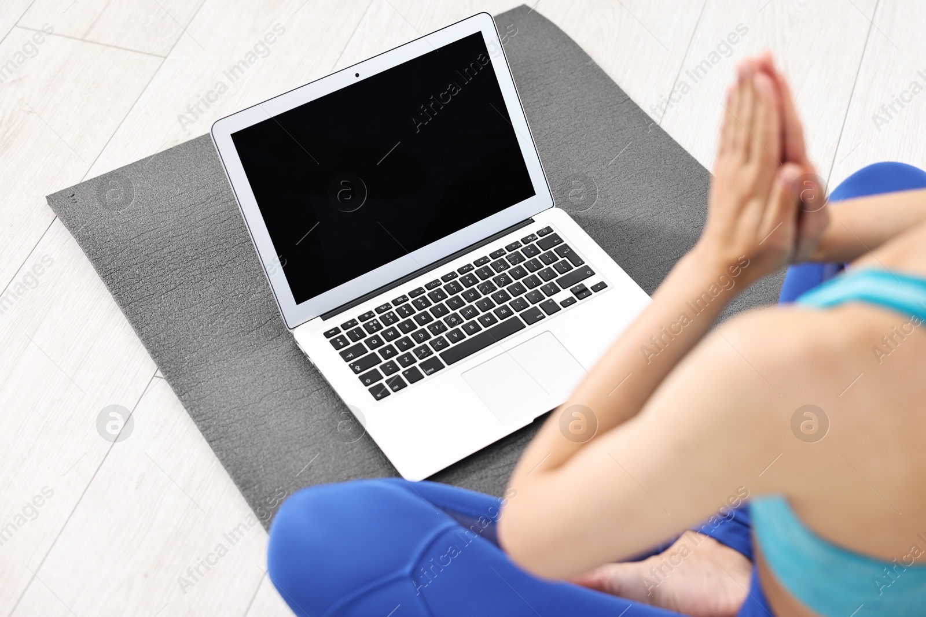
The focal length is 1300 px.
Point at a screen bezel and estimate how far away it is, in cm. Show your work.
Position in the image: (411, 257)
Edges: (253, 240), (517, 93)
Size in the image = √((517 − 253)² + (240 − 93)²) = 302 px
True size ≈ 31.0 cm
Depth = focal length × true size / size in the image = 1300 × 31.0 / 302 = 133.4 cm
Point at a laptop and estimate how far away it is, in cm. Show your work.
Position in the image: (423, 246)
Edges: (331, 76), (523, 424)
Size in the image = √((523 − 331)² + (424 − 76)²) = 397 px
True size ≈ 41.2 cm
Depth = focal length × true size / size in the image = 1300 × 41.2 / 397 = 134.9 cm
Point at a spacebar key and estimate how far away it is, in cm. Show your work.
Position in the image: (482, 339)
Edges: (441, 359), (521, 321)
Size in the image = √((521 − 441)² + (359 − 321)²) = 89 px
True size ≈ 9.2 cm
Depth = focal length × true size / size in the image = 1300 × 9.2 / 89 = 134.4 cm
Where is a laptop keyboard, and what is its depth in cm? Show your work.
Position in the image: (463, 313)
Edges: (346, 362), (583, 260)
Size in the image = √((583 − 346)² + (362 − 260)²) = 258 px
True size ≈ 27.0 cm
Depth = focal length × true size / size in the image = 1300 × 27.0 / 258 = 136.0 cm
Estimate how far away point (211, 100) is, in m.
1.769
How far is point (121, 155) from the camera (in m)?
1.696
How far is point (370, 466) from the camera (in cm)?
134.7
